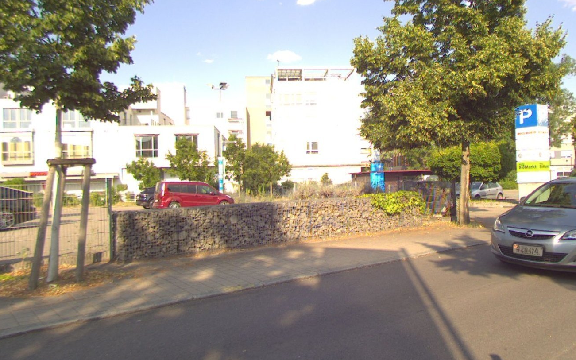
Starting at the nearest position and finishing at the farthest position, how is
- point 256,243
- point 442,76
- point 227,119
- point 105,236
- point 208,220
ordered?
1. point 105,236
2. point 208,220
3. point 256,243
4. point 442,76
5. point 227,119

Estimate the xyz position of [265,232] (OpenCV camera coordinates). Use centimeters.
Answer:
(-43, 102, 894)

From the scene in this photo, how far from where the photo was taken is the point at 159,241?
7668 millimetres

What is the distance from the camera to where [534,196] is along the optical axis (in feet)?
25.0

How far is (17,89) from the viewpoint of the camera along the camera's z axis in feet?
19.2

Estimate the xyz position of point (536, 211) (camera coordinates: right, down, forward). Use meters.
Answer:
(3.86, 0.48, 6.62)

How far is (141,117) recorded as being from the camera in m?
63.4

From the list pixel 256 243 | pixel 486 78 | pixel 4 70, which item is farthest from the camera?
pixel 486 78

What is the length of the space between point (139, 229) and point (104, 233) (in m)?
0.69

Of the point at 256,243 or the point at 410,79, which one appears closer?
the point at 256,243

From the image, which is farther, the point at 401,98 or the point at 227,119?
the point at 227,119

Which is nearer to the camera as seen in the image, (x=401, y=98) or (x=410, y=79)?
(x=401, y=98)

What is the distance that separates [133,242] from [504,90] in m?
10.7

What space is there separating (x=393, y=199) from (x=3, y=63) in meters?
8.53

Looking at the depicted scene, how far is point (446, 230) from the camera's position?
11.0 metres

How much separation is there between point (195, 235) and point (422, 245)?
14.6 ft

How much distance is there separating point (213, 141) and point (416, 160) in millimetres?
28561

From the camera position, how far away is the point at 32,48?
5279 millimetres

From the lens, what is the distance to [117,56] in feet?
19.8

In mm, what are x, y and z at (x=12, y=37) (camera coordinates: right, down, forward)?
(-3306, -1646, 5435)

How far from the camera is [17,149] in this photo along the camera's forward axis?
55197 millimetres

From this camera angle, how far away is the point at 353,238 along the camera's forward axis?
32.2 ft

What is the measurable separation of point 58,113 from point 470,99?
10.1 meters
